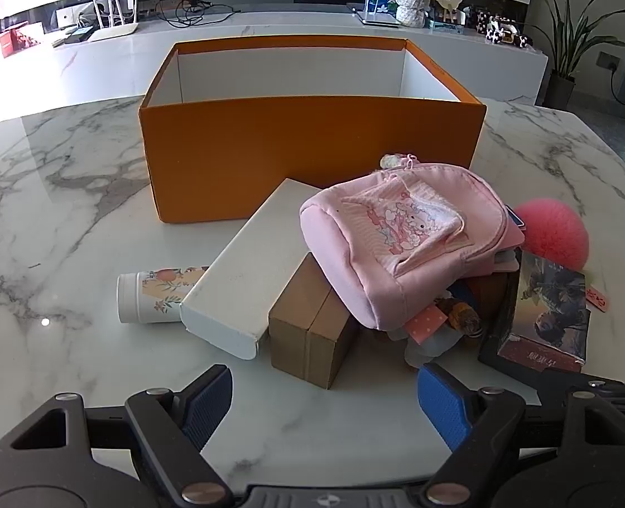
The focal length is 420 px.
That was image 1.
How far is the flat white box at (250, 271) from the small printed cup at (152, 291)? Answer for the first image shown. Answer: About 7.4 cm
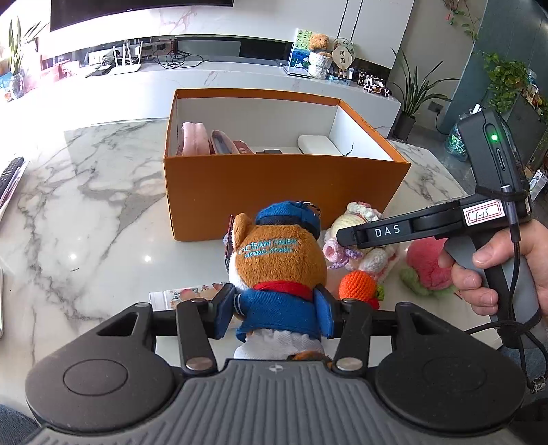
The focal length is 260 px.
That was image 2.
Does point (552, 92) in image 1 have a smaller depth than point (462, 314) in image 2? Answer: No
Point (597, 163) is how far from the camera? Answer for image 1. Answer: About 53.5 cm
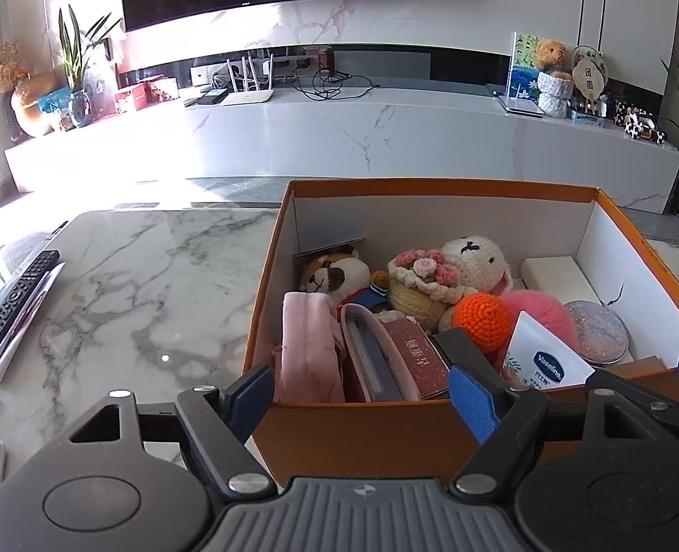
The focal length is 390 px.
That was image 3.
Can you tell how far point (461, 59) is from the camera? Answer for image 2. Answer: About 136.7 cm
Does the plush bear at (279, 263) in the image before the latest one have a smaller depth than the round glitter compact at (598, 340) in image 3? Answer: Yes
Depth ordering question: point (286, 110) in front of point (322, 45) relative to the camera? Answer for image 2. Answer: Yes
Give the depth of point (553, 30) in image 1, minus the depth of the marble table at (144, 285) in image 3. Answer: 115.2 cm
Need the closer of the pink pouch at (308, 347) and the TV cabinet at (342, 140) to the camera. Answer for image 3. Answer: The pink pouch
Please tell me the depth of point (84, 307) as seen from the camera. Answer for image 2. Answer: About 20.9 cm
